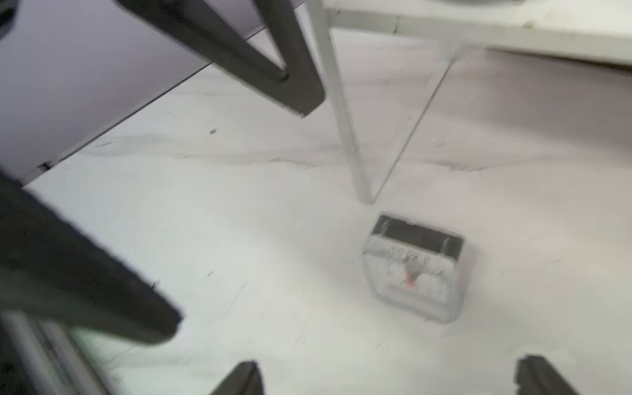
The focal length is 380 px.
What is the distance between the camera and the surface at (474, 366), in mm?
230
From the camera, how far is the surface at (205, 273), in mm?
333
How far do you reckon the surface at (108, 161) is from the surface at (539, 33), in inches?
17.7
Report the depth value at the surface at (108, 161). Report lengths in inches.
18.3
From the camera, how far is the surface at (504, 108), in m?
0.351
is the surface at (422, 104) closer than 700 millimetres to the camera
Yes
